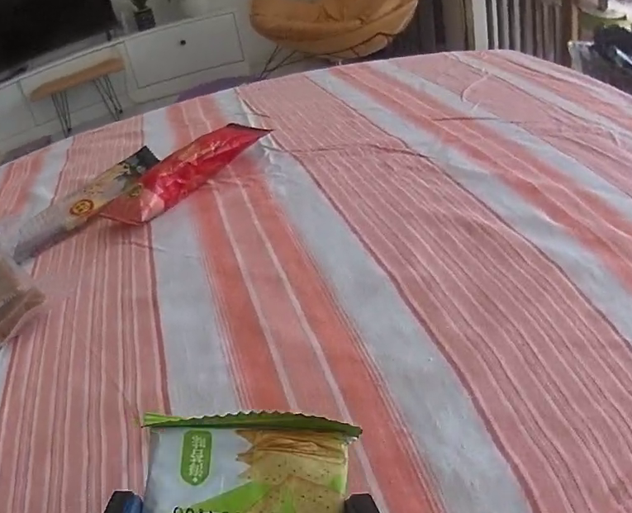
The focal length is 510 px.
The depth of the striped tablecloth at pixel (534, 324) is 20.3 centimetres.
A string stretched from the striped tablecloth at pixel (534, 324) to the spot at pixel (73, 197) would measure 30.4 centimetres.
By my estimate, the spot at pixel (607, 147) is 35.6 centimetres from the camera.
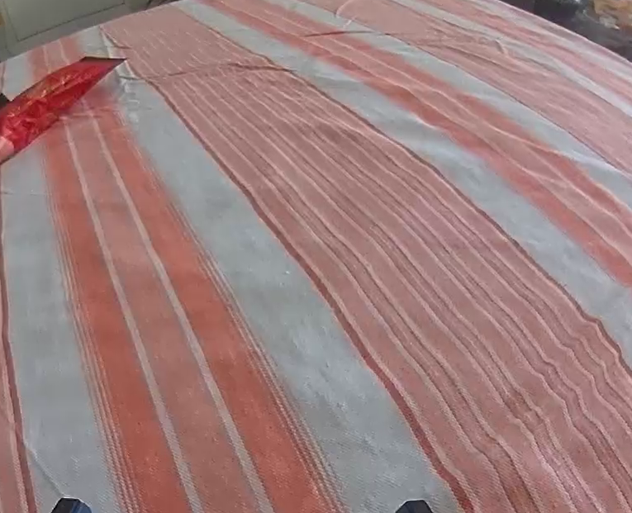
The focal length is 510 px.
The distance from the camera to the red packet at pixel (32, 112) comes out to 27.1 centimetres.
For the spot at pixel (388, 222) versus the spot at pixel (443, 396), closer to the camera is the spot at pixel (443, 396).
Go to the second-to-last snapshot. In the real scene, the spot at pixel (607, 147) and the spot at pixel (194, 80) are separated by 257.3 centimetres, point to point.
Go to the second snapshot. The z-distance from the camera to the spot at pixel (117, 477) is 12.2 centimetres.
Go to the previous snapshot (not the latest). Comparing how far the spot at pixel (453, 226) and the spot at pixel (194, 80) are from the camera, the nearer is the spot at pixel (453, 226).
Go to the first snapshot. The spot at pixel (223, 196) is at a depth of 32.9 centimetres.
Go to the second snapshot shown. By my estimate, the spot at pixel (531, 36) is 40.8 centimetres from the camera.
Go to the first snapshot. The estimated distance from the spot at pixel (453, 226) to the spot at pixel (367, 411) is 13.1 centimetres.
